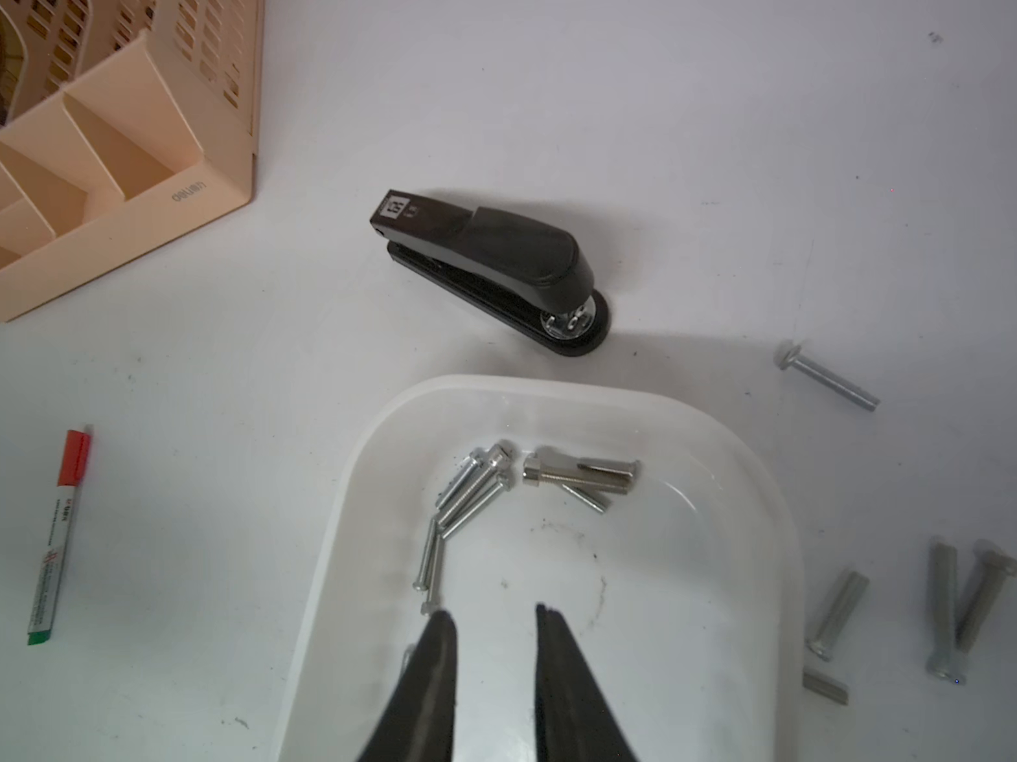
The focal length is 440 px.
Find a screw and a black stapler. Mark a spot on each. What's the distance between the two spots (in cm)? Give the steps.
Screw: pixel (791, 351), depth ≈ 19.5 cm
Black stapler: pixel (510, 263), depth ≈ 19.0 cm
Difference in the image plane ≈ 13.1 cm
Depth difference = 19.5 − 19.0 = 0.5 cm
Distance = √(difference in the image plane² + depth difference²) = √(13.1² + 0.5²) = 13.1 cm
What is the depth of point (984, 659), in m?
0.150
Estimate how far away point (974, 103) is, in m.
0.200
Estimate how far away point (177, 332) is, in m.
0.343
